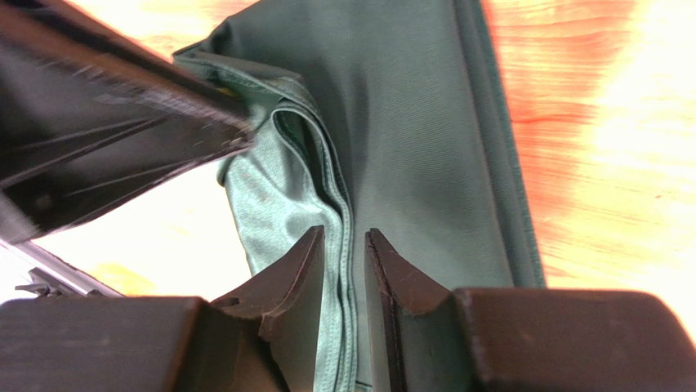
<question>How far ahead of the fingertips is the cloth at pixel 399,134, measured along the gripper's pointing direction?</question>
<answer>37 mm.</answer>
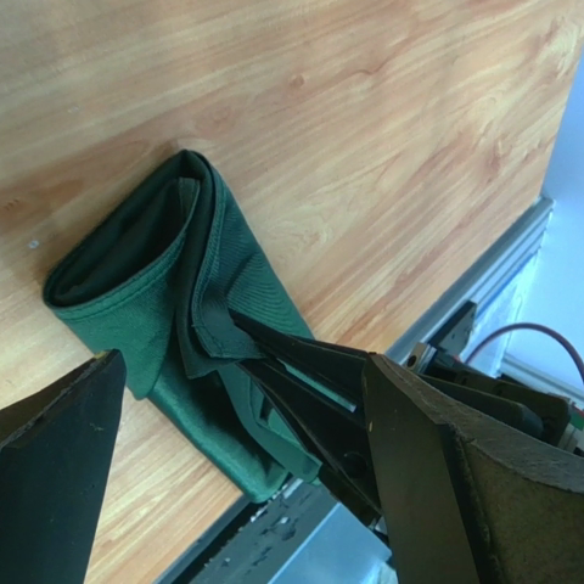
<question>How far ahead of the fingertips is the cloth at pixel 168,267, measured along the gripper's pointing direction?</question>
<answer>48 mm.</answer>
